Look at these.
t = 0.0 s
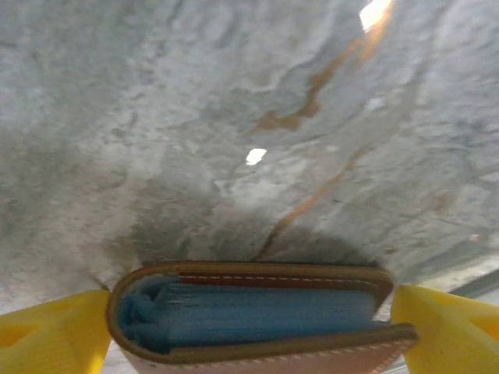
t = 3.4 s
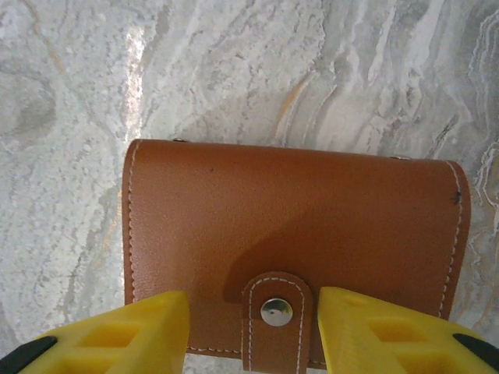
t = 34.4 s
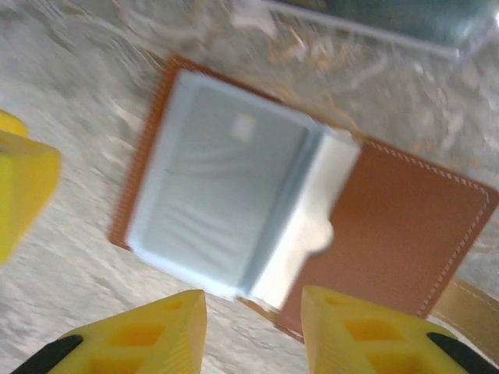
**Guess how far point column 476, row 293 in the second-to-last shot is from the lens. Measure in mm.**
About 112 millimetres from the camera.

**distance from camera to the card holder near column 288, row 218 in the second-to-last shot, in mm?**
Roughly 86 millimetres.

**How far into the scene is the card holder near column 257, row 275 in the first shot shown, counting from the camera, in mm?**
Somewhere near 77 millimetres.

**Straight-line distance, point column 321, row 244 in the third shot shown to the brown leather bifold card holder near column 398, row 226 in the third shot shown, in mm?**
The distance is about 35 millimetres.

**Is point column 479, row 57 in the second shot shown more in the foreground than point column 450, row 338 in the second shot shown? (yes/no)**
No.

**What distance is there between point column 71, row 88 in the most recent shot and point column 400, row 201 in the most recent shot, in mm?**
About 174 millimetres, straight-line.

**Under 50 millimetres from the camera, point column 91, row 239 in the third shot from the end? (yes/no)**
No.

